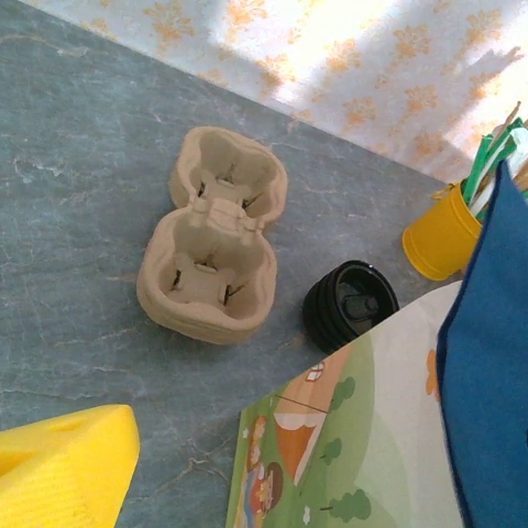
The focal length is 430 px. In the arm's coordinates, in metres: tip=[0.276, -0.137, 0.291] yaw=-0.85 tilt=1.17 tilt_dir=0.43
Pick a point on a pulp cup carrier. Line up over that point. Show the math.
Pulp cup carrier: pixel (210, 253)
Spot straight below the gripper: (100, 525)
Offset right in the picture ~ 0.026 m
Offset up in the picture ~ 0.208 m
Picture right, in the arm's axes = (cos(yaw), sin(yaw)) = (cos(-0.85), sin(-0.85)) = (0.660, -0.751)
Picture up, in the arm's axes = (-sin(yaw), cos(yaw)) = (0.751, 0.660)
Move = offset right * picture right + offset up * picture up = 0.026 * (0.660, -0.751) + 0.208 * (0.751, 0.660) = (0.173, 0.118) m
Target = tip + move = (0.276, -0.137) + (0.173, 0.118) = (0.449, -0.019) m
Length of the move = sqrt(0.173**2 + 0.118**2) = 0.209 m
Lined up before moving (within 0.02 m)? 0.209 >= 0.02, so no
